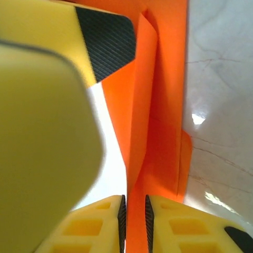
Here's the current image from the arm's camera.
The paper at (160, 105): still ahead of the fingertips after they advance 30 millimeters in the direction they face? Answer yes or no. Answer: no
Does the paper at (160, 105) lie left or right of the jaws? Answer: right
